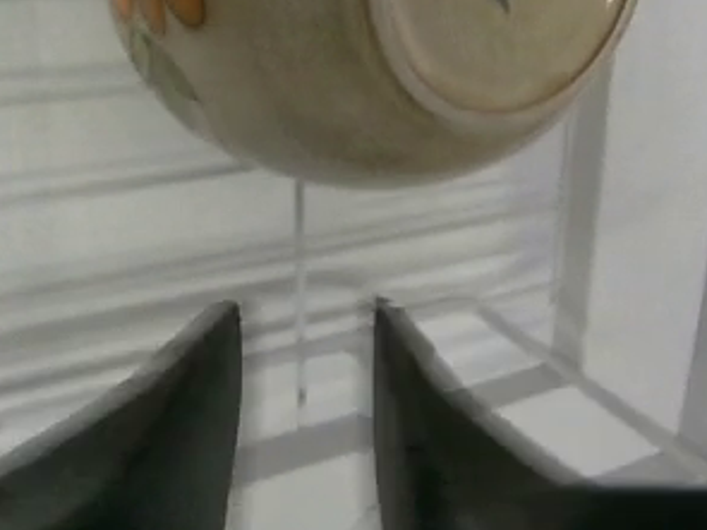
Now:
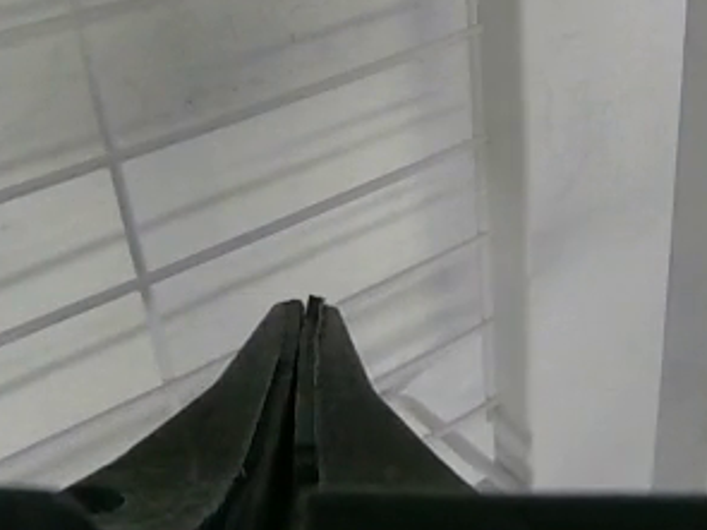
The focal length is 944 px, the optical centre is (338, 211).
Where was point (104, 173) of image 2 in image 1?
hidden
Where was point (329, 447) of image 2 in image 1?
on the gripper
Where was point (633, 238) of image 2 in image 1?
[692, 219]
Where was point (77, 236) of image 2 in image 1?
hidden
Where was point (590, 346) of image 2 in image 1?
[640, 316]
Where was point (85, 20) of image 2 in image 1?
out of view
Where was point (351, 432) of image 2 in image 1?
on the gripper
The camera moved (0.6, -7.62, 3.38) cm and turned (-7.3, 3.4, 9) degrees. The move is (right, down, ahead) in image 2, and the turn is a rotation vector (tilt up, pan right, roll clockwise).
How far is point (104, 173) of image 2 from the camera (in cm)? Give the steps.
In image 1: hidden, so can't triangulate
Estimated depth ≈ 21.7 cm
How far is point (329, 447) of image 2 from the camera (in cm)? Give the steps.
In image 1: it moves with the camera, so can't triangulate
Estimated depth ≈ 8.9 cm
